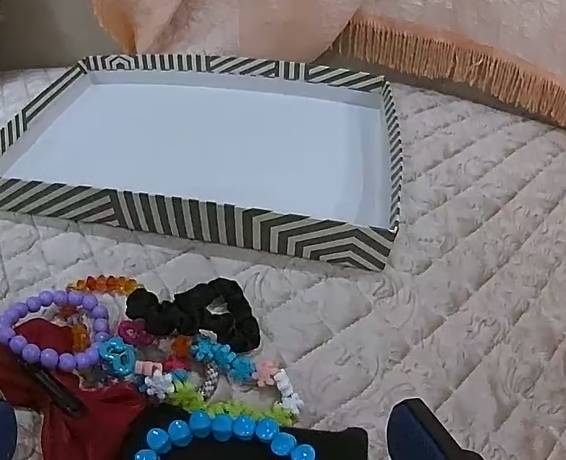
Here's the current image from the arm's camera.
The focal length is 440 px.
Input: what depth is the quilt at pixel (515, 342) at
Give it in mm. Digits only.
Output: 247
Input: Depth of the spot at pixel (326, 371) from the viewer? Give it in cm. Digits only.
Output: 22.7
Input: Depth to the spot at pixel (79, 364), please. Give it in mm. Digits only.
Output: 194
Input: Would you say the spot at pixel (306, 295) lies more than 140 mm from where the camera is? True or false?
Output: True
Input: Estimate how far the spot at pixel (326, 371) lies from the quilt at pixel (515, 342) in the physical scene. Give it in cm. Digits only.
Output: 12.6
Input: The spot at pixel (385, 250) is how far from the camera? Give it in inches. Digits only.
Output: 10.5
